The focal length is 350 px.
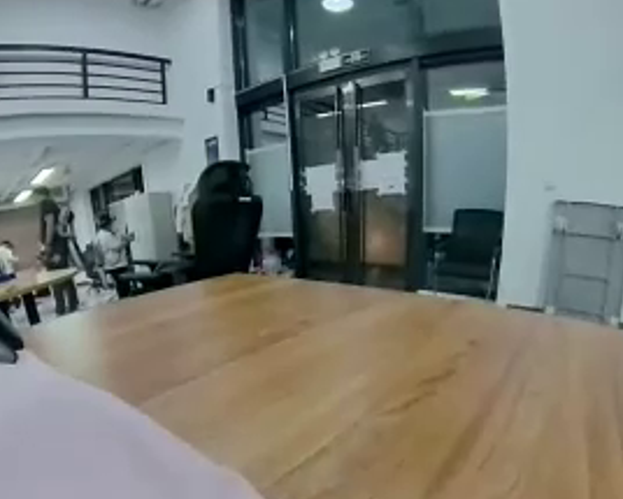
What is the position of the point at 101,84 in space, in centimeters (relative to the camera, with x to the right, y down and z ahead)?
(-291.5, -254.9, 472.7)

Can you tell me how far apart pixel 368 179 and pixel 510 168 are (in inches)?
62.99

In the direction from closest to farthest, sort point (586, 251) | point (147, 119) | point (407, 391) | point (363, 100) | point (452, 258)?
point (407, 391) → point (586, 251) → point (452, 258) → point (363, 100) → point (147, 119)

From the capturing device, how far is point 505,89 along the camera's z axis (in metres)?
3.279

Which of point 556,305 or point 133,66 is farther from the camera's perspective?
point 133,66

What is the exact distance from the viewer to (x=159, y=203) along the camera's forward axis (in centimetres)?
570.7

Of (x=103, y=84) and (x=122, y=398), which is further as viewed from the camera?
(x=103, y=84)

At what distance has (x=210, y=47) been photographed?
501.9 centimetres

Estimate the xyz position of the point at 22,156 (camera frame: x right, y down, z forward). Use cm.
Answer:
(-417.2, -167.5, 451.2)

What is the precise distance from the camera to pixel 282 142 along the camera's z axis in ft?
16.115

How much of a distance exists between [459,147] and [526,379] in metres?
3.785

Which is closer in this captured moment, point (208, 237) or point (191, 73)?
point (208, 237)

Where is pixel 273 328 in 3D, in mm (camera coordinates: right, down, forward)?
(-49, 98, 436)

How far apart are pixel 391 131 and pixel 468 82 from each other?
94.0 centimetres

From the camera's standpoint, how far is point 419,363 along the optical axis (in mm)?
310

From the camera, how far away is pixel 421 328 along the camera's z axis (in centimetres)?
41.2

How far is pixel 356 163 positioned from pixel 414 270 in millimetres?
1414

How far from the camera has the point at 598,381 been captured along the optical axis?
254 mm

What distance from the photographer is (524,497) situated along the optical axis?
133 mm

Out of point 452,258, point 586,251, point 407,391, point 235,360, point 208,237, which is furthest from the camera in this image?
point 452,258

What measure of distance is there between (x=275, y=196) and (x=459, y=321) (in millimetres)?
4694

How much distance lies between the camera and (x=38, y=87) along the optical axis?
13.210ft

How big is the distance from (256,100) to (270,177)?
3.577 feet
